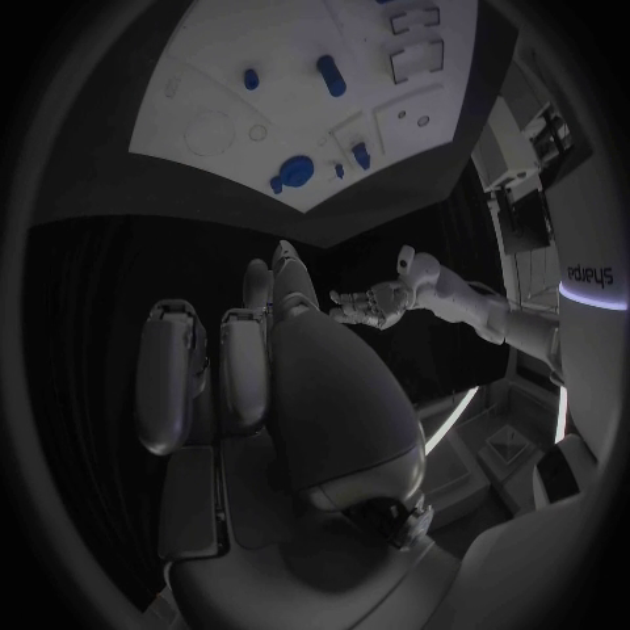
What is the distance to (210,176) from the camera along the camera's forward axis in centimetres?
20.7

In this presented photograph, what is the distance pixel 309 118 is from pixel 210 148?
128mm

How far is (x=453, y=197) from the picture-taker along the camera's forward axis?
89.9 cm

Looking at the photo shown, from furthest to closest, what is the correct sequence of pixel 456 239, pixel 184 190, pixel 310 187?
1. pixel 456 239
2. pixel 310 187
3. pixel 184 190

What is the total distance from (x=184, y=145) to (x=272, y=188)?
0.523 feet

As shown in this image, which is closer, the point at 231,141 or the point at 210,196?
the point at 231,141

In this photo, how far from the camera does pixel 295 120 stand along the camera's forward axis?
0.168m

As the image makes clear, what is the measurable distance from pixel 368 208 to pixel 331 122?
358mm

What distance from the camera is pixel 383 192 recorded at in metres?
0.423

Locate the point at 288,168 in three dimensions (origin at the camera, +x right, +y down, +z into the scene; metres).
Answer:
(-0.037, -0.186, 0.243)

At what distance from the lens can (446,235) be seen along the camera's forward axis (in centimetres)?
95.4

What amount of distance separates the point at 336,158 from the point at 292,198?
4.90 inches

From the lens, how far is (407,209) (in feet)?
1.879

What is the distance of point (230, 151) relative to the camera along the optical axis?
0.591ft

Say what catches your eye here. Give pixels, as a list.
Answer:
- board (263, 118)

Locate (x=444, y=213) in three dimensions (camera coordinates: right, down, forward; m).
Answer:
(0.917, -0.559, 0.937)

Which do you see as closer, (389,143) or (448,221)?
(389,143)

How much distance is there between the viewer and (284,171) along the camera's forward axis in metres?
0.246
